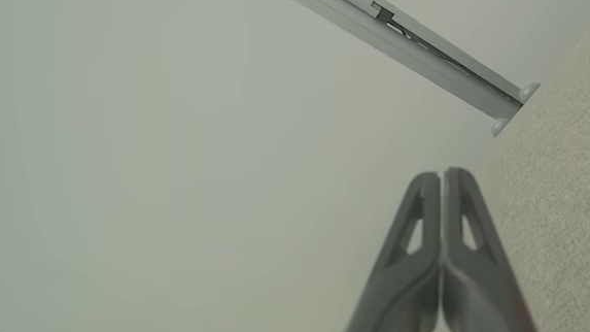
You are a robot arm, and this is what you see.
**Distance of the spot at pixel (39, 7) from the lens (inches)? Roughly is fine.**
33 inches

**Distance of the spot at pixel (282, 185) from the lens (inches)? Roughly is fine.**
37 inches

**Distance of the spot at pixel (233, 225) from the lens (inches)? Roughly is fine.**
39 inches

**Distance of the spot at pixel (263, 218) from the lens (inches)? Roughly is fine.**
38 inches

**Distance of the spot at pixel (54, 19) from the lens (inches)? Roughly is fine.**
33 inches

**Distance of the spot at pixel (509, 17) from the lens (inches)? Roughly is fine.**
27 inches

